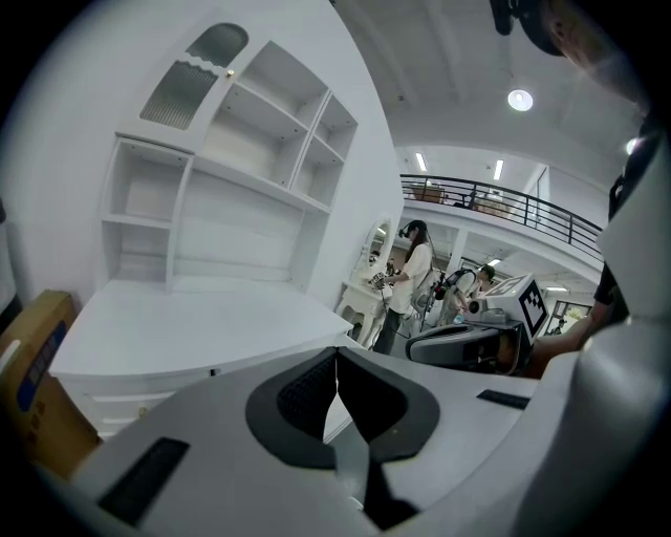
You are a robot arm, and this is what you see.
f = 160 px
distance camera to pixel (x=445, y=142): 327 cm
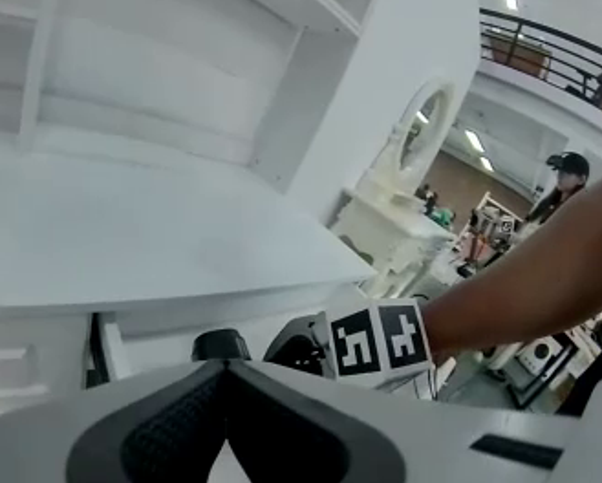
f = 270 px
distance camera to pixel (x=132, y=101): 58 cm
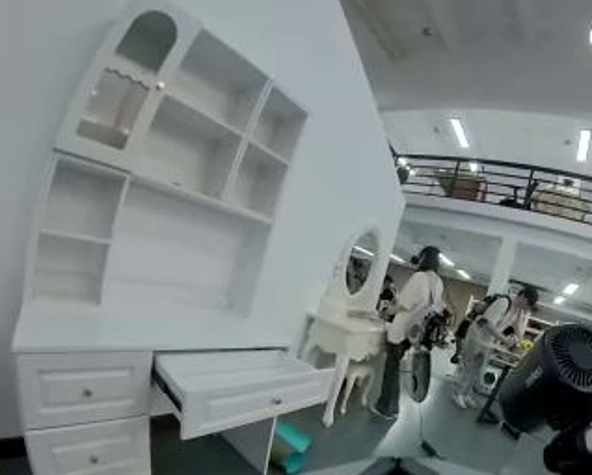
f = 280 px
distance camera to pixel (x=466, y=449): 151 cm
